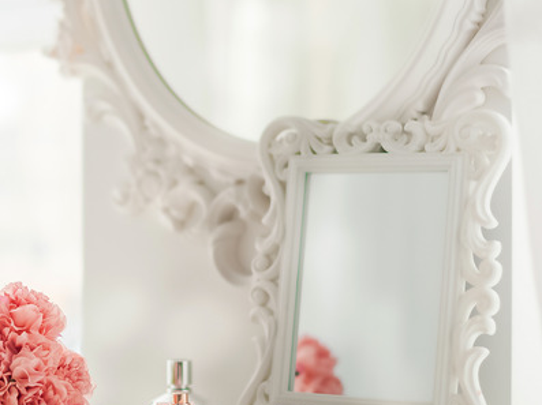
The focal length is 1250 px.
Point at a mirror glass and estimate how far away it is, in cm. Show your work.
Location: (372, 284)
Endpoints: (363, 398), (382, 169)
Size in pixels = √((382 − 363)² + (398 − 169)²) = 230 px
True size ≈ 18.4 cm
Depth = focal length × true size ÷ size in pixels = 1250 × 18.4 ÷ 230 = 100.0 cm
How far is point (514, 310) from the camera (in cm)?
99.6
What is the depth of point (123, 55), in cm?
113.3
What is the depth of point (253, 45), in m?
1.08
